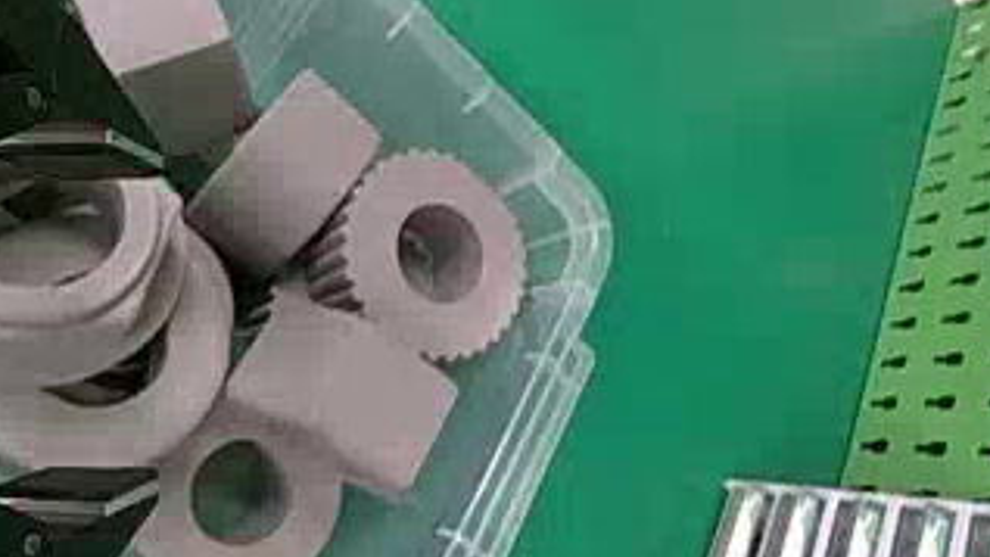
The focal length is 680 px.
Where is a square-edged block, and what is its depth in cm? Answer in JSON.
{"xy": [337, 384], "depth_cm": 25.5}
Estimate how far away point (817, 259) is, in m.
0.692
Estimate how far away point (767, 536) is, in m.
0.512
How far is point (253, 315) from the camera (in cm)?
35.4
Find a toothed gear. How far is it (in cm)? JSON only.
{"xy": [437, 225], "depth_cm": 36.1}
